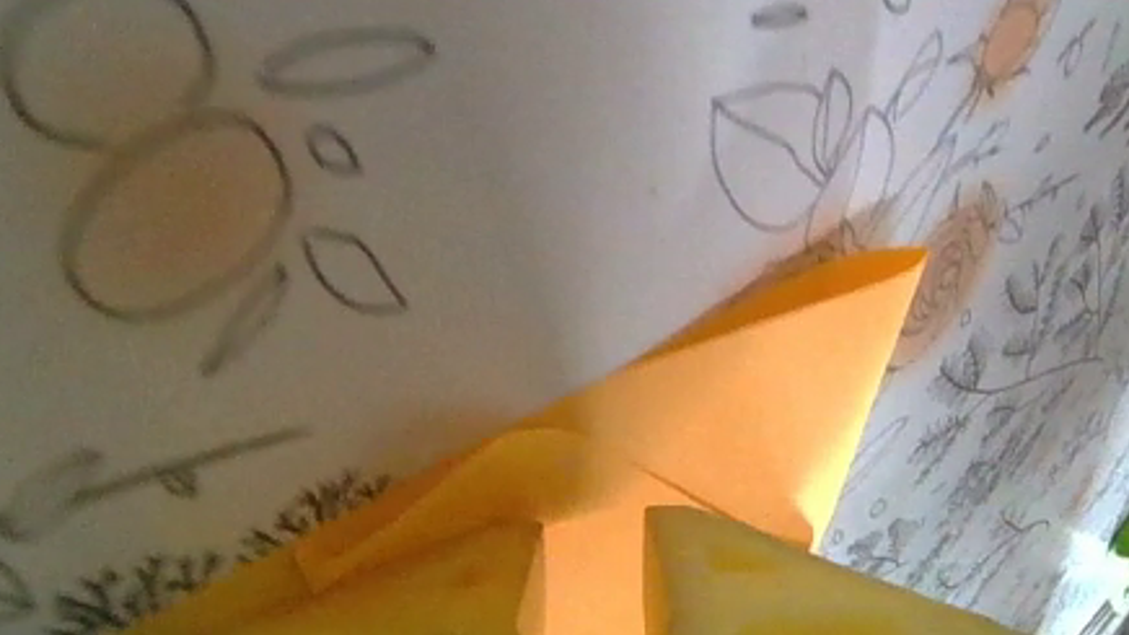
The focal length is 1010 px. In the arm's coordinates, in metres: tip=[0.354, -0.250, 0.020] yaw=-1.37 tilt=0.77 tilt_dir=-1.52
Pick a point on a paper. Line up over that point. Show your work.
Paper: pixel (775, 397)
Going straight down, the gripper lands at: (564, 536)
Offset right in the image ≈ 0.031 m
Offset up in the image ≈ 0.000 m
Image right, in the arm's axes = (cos(yaw), sin(yaw)) = (cos(-1.37), sin(-1.37)) = (0.199, -0.980)
Image up, in the arm's axes = (-sin(yaw), cos(yaw)) = (0.980, 0.199)
Move = offset right × image right + offset up × image up = 0.031 × (0.199, -0.980) + 0.000 × (0.980, 0.199) = (0.006, -0.030) m
Goal = tip + move = (0.354, -0.250) + (0.006, -0.030) = (0.360, -0.280) m
Length of the move = √(0.006² + (-0.030)²) = 0.031 m
Lined up before the move (within 0.02 m)? 0.031 ≥ 0.02, so no
